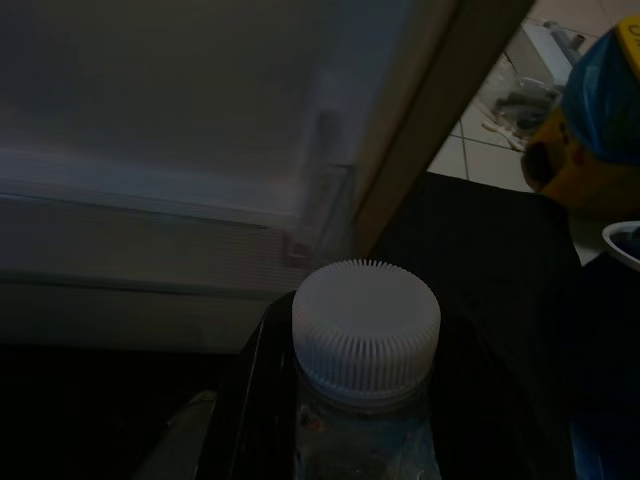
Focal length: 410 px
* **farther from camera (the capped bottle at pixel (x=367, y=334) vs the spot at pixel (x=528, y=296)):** the spot at pixel (x=528, y=296)
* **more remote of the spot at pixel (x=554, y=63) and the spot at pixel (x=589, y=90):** the spot at pixel (x=554, y=63)
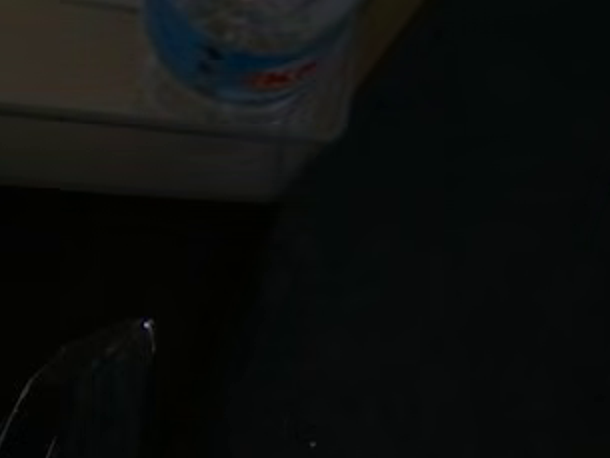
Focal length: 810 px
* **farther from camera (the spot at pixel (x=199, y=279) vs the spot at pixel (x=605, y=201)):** the spot at pixel (x=605, y=201)
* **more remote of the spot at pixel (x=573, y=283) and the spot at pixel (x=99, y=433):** the spot at pixel (x=573, y=283)
